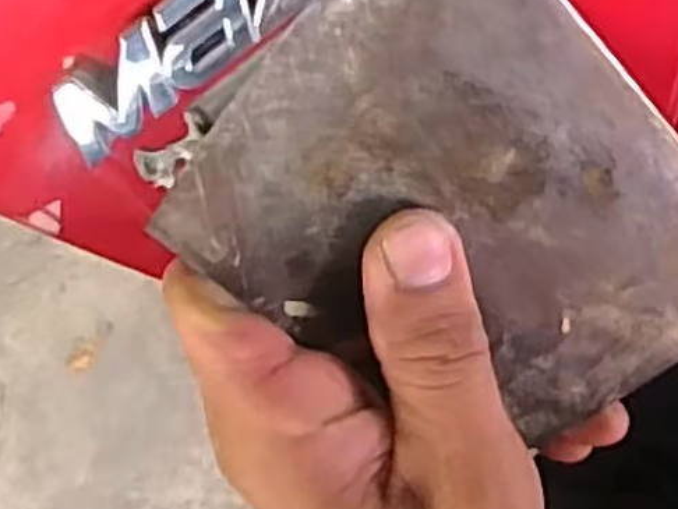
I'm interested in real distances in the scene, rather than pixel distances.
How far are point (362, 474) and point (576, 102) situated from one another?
0.097 m

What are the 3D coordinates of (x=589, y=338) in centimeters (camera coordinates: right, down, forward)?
(6.4, 2.2, 24.4)

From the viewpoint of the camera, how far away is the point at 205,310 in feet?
0.716

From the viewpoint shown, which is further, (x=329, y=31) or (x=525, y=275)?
(x=525, y=275)

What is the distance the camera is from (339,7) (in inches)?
7.72

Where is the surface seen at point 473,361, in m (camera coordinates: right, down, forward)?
(0.030, 0.024, 0.217)

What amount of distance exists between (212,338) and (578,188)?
9.1 cm

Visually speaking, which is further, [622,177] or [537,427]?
[537,427]

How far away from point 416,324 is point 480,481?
0.124 feet

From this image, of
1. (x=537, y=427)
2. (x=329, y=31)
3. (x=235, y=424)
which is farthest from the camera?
(x=537, y=427)

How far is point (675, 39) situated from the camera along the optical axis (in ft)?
0.723

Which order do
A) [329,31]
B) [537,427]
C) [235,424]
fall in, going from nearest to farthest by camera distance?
[329,31] < [235,424] < [537,427]

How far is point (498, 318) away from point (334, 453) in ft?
0.174

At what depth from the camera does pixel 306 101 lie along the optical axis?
208mm

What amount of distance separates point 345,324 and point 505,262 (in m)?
0.041

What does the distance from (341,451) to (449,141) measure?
0.240 feet

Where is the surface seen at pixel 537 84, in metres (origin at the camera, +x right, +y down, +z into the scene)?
(0.044, -0.038, 0.213)

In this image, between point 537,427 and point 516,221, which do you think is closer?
point 516,221

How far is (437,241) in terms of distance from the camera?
0.724 ft

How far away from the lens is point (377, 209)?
22.3 centimetres

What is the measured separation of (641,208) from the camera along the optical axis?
0.759ft

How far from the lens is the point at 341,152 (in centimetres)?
21.6

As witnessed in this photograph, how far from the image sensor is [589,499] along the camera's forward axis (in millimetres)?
530
